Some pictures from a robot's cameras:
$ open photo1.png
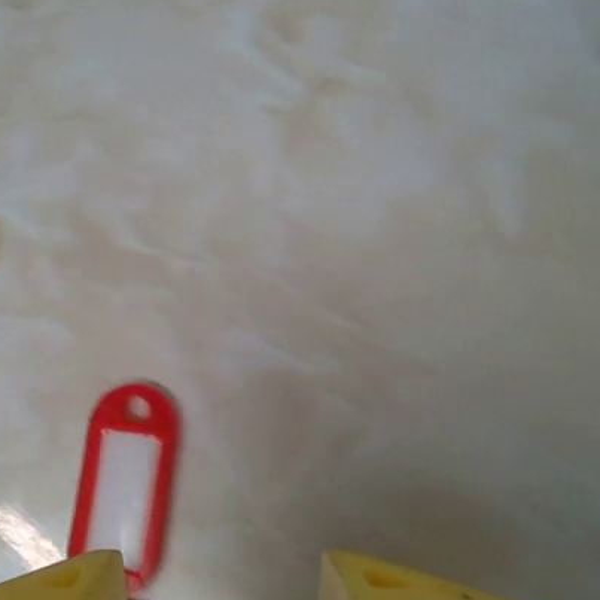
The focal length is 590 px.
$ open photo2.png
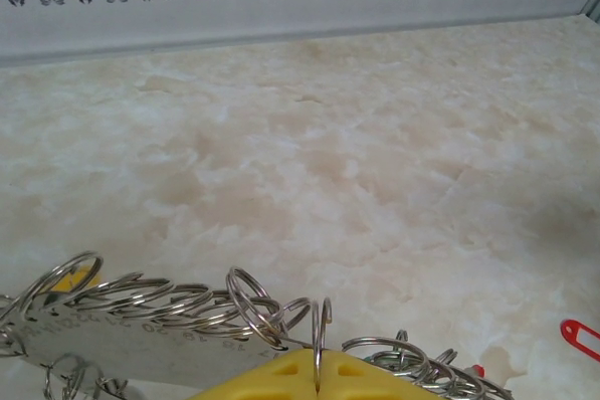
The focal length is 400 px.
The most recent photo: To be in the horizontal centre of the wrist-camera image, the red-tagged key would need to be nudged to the left.
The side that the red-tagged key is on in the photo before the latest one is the left.
